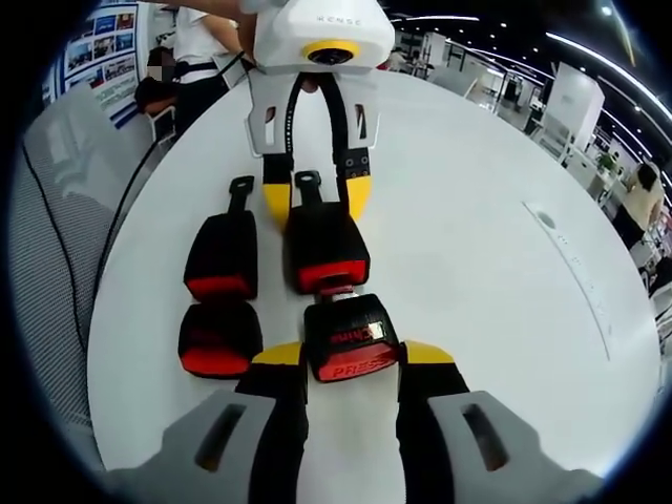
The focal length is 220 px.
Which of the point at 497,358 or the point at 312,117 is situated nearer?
the point at 497,358

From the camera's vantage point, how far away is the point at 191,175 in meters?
0.255

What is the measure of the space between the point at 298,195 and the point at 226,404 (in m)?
0.204

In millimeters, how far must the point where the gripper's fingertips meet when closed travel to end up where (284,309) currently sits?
58

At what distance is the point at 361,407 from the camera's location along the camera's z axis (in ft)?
0.370

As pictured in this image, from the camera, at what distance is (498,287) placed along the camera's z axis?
0.179 meters

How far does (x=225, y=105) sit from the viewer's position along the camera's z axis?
1.680 ft

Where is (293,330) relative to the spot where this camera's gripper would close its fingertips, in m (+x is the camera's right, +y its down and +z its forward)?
(-0.039, -0.006, 0.018)

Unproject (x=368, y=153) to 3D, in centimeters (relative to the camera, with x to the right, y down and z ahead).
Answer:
(1.9, -7.5, 16.3)

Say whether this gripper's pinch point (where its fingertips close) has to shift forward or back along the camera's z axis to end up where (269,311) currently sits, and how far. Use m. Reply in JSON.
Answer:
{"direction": "forward", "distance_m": 0.025}

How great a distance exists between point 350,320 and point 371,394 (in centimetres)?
5.2

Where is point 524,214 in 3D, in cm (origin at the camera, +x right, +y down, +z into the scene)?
(29.0, -5.6, 26.8)

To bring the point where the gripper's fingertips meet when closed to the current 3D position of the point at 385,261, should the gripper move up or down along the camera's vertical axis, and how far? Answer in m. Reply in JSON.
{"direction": "up", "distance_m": 0.051}

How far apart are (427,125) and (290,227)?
17.22 inches

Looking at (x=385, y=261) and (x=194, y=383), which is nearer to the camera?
(x=194, y=383)

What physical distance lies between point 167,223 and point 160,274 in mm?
74

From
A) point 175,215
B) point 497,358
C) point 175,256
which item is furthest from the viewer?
point 175,215

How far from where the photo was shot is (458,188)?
0.914 ft

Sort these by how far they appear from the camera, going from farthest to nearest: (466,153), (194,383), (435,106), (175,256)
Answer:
(435,106) → (466,153) → (175,256) → (194,383)

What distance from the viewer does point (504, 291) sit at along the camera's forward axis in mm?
176

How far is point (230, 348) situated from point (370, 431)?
98mm

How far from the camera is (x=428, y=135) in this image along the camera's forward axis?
1.264ft

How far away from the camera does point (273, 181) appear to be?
6.09 inches

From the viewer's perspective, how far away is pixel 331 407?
112mm

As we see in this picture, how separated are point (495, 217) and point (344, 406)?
0.282m

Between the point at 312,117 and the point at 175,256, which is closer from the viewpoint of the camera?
the point at 175,256

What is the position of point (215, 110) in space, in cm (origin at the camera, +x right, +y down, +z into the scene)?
(-37.8, -40.9, 47.9)
